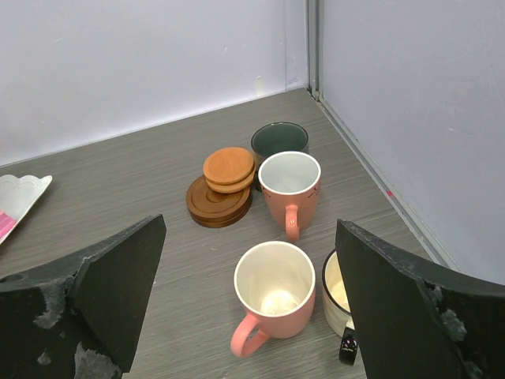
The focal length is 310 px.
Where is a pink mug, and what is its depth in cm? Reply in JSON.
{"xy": [274, 274], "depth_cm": 36.1}
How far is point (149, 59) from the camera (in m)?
0.65
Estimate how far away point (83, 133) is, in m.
0.72
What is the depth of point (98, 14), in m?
0.58
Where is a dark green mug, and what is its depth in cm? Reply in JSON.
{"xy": [278, 137], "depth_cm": 51.1}
